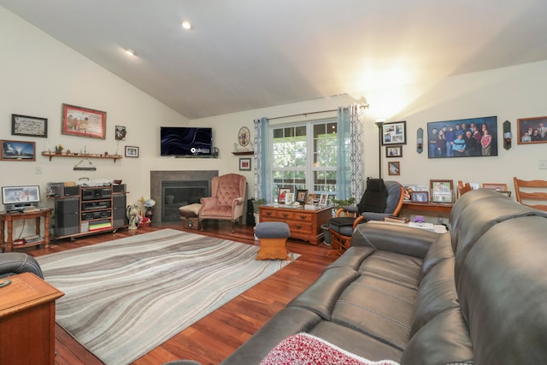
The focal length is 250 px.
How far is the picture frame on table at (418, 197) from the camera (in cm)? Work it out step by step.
Endpoints: (410, 196), (428, 197)
Real size: about 25.9 cm
Apparent size = sqrt((428 - 410)^2 + (197 - 196)^2) = 18 px
Depth = focal length * real size / apparent size = 250 * 25.9 / 18 = 359.7 cm
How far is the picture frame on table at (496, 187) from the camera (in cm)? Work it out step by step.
Endpoints: (481, 187), (507, 187)
Real size: about 32.9 cm
Apparent size = 507 - 481 = 26 px
Depth = focal length * real size / apparent size = 250 * 32.9 / 26 = 316.3 cm
